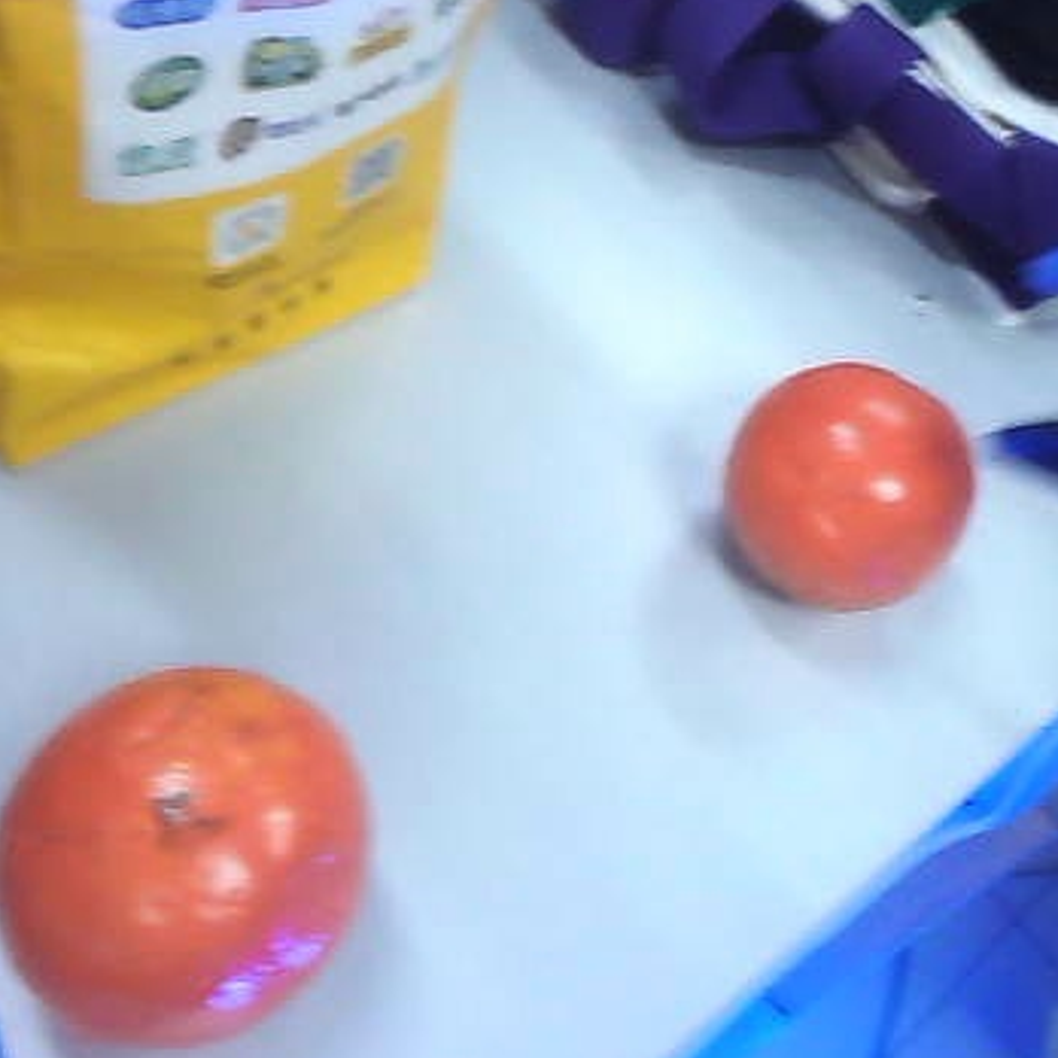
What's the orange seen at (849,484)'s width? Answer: 7.5 centimetres
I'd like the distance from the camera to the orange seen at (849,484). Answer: 39.7 centimetres
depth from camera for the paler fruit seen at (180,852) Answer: 27.0 centimetres
